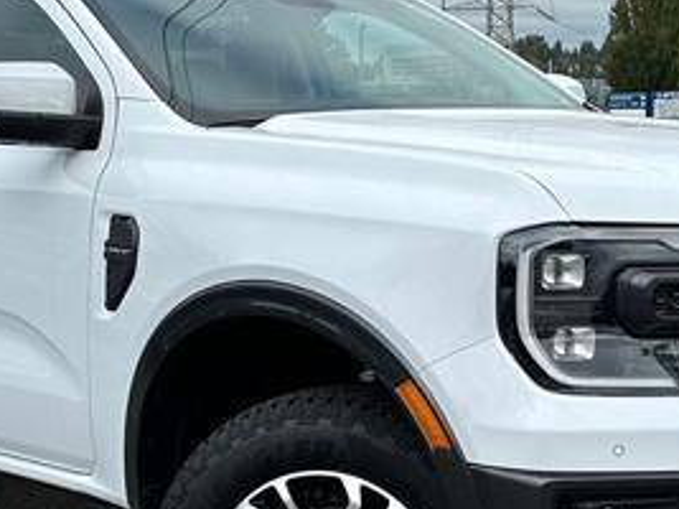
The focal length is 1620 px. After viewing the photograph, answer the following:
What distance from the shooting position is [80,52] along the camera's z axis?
4.15 m

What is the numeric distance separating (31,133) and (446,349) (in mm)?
1317

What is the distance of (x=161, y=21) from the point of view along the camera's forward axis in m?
4.26

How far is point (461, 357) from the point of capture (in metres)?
3.10

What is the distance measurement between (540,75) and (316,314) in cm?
206

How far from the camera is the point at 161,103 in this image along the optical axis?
393 centimetres

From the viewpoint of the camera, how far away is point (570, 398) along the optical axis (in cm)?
301

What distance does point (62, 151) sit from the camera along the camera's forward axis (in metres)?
4.02

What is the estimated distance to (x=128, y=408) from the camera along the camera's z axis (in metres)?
3.79

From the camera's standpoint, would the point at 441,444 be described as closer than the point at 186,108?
Yes

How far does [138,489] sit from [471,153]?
3.95 ft

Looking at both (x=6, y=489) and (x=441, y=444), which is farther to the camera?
(x=6, y=489)

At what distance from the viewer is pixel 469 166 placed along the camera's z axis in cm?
323

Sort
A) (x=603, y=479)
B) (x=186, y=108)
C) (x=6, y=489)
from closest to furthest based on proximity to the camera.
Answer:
(x=603, y=479) < (x=186, y=108) < (x=6, y=489)

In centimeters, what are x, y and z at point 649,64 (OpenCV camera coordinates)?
(1314, -799, 6939)

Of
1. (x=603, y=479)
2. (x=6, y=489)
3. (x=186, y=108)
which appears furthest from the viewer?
(x=6, y=489)

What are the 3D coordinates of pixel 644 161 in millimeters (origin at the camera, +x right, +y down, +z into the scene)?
(612, -185, 3276)

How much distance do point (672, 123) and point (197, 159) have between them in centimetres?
137

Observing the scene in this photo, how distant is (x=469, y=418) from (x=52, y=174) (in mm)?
1441

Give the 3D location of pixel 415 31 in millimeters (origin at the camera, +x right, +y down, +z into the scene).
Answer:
(230, -670, 4940)

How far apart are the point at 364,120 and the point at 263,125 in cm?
25

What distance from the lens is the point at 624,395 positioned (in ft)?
9.90
